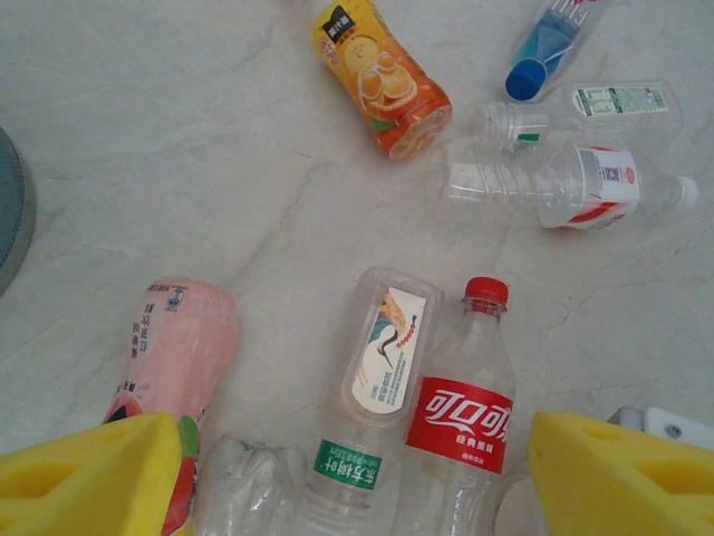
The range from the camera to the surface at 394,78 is 33 cm.
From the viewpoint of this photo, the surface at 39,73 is 35 cm away.
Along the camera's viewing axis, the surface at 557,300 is 36 cm out.
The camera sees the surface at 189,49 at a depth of 38 cm.
